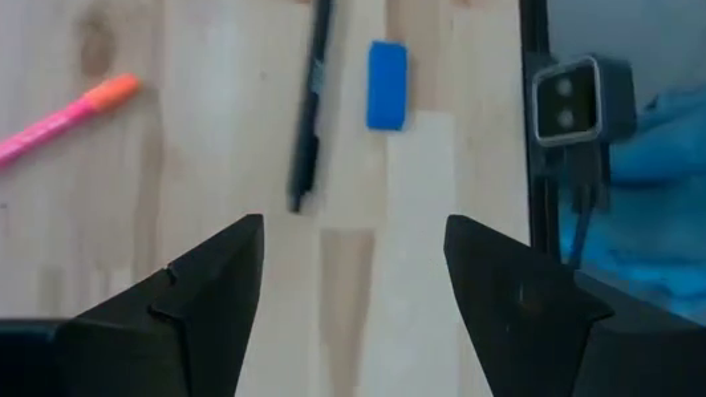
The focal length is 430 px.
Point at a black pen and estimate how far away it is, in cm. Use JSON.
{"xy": [304, 157], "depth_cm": 23.3}
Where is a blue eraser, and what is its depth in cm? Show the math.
Position in the image: (388, 53)
Opposite edges: (386, 129), (388, 43)
Apparent size = sqrt((388 - 386)^2 + (129 - 43)^2) = 86 px
Physical size: about 5.1 cm
Depth = focal length * physical size / apparent size = 430 * 5.1 / 86 = 25.5 cm
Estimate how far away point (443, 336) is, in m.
0.247
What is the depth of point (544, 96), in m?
0.259
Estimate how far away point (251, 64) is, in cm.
23.8
